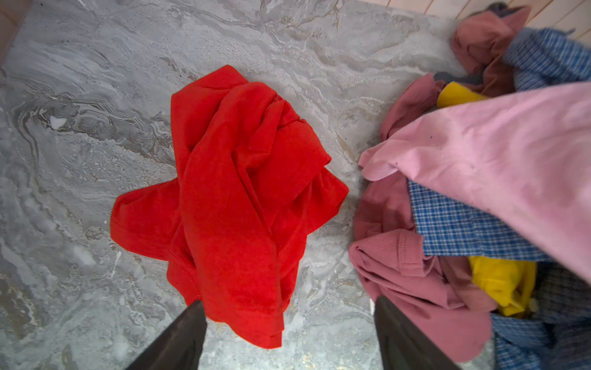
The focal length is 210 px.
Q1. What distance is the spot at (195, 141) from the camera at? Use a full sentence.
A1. The scene depth at the spot at (195, 141) is 21.3 cm.

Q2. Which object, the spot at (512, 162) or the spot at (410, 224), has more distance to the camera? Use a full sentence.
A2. Of the spot at (512, 162) and the spot at (410, 224), the one with the larger depth is the spot at (410, 224).

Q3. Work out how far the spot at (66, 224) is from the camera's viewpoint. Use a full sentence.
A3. From the lens, the spot at (66, 224) is about 25.8 cm away.

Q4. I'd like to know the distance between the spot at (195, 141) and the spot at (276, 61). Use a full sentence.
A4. The spot at (195, 141) and the spot at (276, 61) sit about 20.6 cm from each other.

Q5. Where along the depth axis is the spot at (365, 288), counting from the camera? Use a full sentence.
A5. The distance from the camera to the spot at (365, 288) is 25.6 cm.

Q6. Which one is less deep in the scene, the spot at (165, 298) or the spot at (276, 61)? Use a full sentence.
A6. Between the spot at (165, 298) and the spot at (276, 61), the one that comes first in depth is the spot at (165, 298).

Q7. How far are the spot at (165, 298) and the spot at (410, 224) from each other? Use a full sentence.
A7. Taking depth into account, the spot at (165, 298) and the spot at (410, 224) are 30.1 cm apart.

